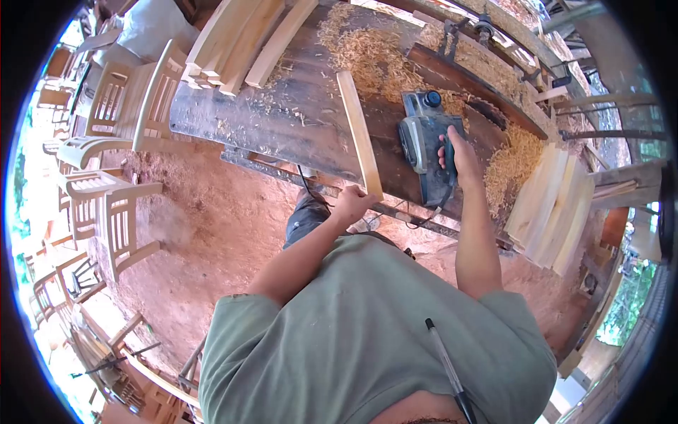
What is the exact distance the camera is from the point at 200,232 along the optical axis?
4.373 ft

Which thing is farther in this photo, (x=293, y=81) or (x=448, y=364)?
(x=293, y=81)

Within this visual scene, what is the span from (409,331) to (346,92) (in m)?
0.545

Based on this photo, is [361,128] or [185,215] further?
[185,215]

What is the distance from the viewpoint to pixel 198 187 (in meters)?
1.274

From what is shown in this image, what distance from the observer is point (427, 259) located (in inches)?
56.28

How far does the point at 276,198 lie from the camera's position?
133.4 cm

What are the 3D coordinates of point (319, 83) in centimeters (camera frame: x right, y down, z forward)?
(-7.3, -37.5, 53.9)

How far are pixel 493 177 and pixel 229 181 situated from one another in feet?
4.779

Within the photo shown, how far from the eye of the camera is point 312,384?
0.151m

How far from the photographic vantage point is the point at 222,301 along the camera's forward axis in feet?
0.947

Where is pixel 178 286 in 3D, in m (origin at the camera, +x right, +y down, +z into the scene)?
(-1.386, 0.603, 1.346)

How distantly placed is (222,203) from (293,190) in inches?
20.32

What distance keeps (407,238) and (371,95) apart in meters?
1.014

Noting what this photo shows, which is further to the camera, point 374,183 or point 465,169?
point 374,183

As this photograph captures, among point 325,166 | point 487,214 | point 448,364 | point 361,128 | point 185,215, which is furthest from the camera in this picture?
point 185,215

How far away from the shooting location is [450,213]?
0.614 metres

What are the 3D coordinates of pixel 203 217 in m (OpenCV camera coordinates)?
(-1.008, 0.027, 1.315)

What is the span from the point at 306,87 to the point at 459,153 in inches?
17.57

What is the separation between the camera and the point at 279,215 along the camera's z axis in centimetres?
135.0

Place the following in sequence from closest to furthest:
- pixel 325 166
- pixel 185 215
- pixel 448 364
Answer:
pixel 448 364
pixel 325 166
pixel 185 215

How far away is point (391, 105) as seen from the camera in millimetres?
557

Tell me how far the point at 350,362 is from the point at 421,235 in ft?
4.112
